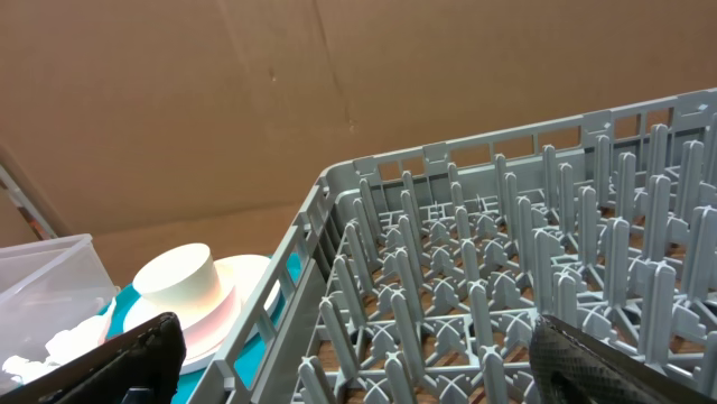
* **the grey dish rack at (504, 258) to the point at (612, 244) dist:** 10.6 cm.
* **spatial distance the point at (176, 272) to the point at (645, 129):** 53.6 cm.
* **camera depth of the grey dish rack at (504, 258):** 36.4 cm.
* **the point at (618, 244) distance from lens:** 26.8 cm.
* **lens-to-point at (176, 272) distance:** 35.3 cm.
* **distance camera to the point at (645, 129):** 41.6 cm.
* **the point at (627, 376) camera range:** 6.3 cm.
* **Euclidean the point at (431, 23)–the point at (618, 244):** 38.0 cm.
